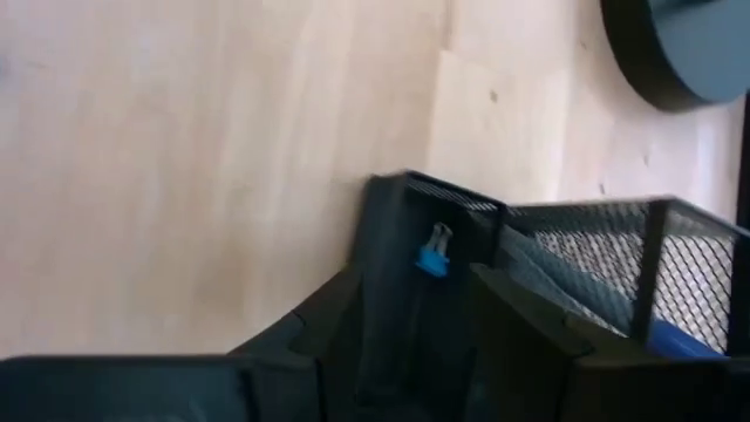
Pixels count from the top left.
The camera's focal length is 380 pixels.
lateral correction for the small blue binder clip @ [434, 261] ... right
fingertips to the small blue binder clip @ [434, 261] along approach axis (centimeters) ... 6.4
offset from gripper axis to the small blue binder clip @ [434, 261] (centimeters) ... right 1.6; down 2.9
